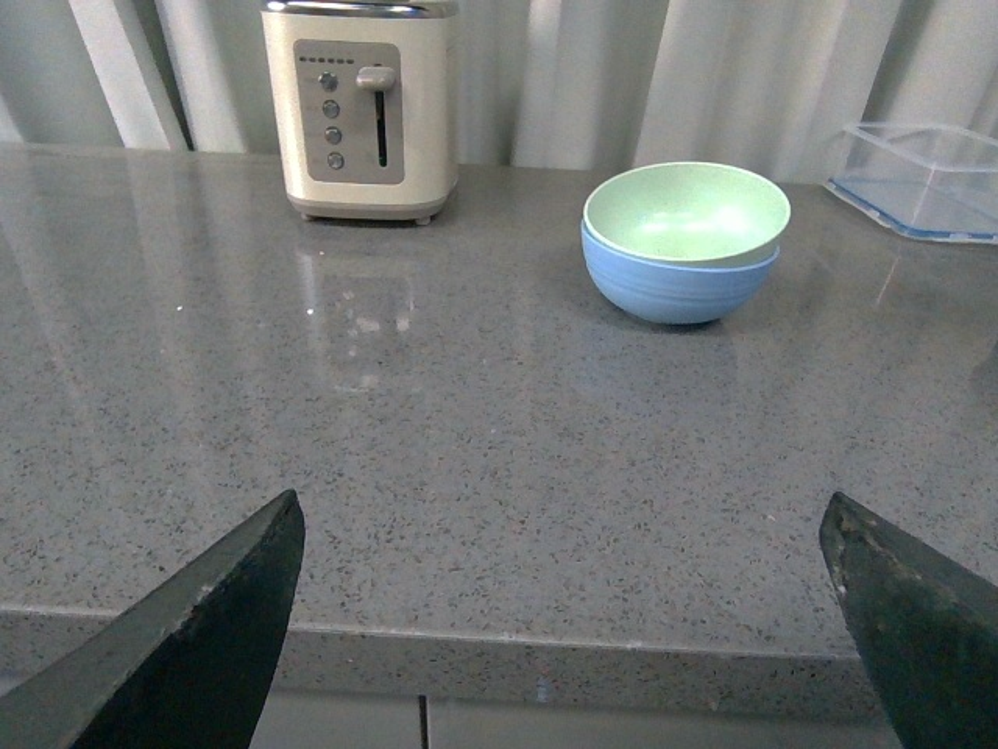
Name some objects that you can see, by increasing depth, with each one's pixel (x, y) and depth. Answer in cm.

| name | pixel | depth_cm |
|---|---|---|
| blue bowl | [646, 289] | 39.7 |
| light green bowl | [705, 214] | 46.6 |
| cream toaster | [365, 92] | 49.7 |
| clear plastic container | [920, 181] | 61.1 |

